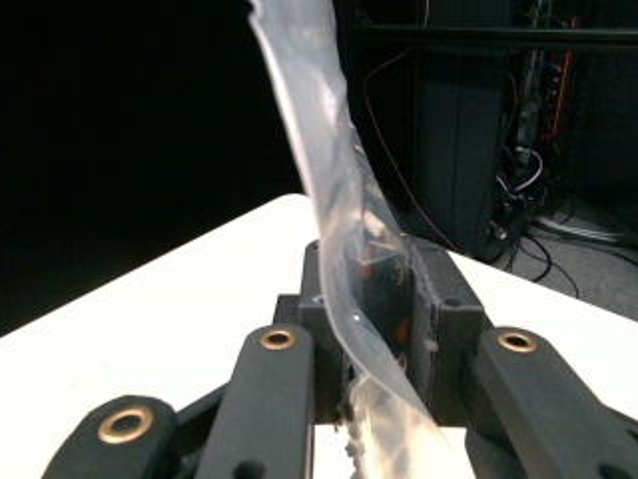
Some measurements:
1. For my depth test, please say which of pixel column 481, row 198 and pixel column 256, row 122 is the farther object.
pixel column 481, row 198
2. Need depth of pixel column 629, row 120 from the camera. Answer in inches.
approx. 50.7 inches
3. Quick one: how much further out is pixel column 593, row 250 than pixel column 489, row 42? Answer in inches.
approx. 22.2 inches
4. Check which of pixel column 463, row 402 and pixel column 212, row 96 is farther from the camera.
pixel column 212, row 96
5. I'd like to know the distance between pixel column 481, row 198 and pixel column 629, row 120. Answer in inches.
approx. 20.1 inches
